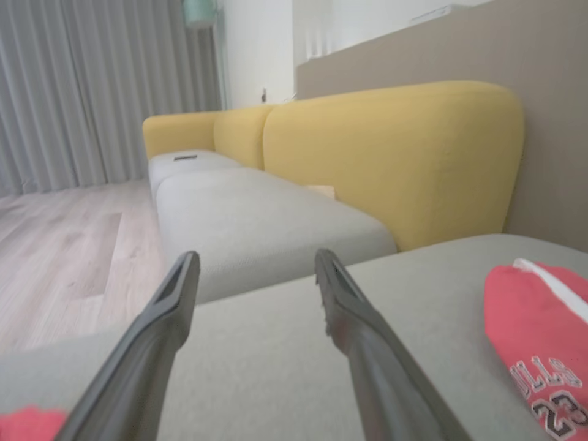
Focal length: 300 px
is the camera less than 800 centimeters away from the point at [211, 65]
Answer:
yep
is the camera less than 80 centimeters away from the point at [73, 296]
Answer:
nope
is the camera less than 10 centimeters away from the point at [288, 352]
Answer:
nope
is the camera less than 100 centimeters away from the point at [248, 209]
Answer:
yep
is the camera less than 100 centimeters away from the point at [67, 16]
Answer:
nope
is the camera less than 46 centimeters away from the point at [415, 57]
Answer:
nope
